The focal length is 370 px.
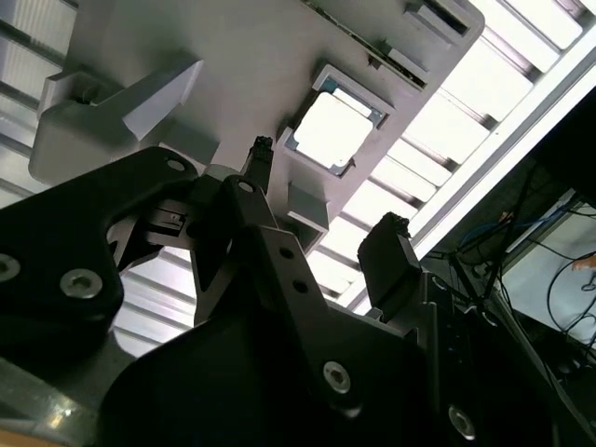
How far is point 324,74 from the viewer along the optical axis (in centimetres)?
23.1

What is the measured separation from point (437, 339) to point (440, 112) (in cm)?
21.8

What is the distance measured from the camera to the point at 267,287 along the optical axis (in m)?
0.08

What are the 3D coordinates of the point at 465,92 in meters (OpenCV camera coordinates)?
(0.118, -0.090, 0.256)

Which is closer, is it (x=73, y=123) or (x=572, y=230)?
(x=73, y=123)

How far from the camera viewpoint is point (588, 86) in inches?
9.95

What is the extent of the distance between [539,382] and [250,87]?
0.730 ft

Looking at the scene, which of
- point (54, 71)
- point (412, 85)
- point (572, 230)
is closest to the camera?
point (412, 85)

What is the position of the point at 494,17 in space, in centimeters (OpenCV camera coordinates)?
(12.5, -12.9, 23.0)

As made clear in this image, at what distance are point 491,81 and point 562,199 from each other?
92.3 centimetres

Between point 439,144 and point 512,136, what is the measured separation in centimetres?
5.4

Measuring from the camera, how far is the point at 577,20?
0.759 ft

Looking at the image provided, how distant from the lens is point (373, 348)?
0.264 ft

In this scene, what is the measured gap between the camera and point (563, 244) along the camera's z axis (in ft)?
3.91

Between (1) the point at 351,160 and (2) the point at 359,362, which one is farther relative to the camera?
(1) the point at 351,160

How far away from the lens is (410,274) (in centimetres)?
12.5

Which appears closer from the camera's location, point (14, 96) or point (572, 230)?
point (14, 96)

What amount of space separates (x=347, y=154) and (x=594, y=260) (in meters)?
1.37

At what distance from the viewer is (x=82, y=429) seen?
52 millimetres

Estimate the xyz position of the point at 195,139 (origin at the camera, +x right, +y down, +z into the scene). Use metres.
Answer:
(-0.070, -0.057, 0.256)

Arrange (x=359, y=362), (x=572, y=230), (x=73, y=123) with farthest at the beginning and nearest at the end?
(x=572, y=230)
(x=73, y=123)
(x=359, y=362)

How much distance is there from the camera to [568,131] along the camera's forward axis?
1061mm
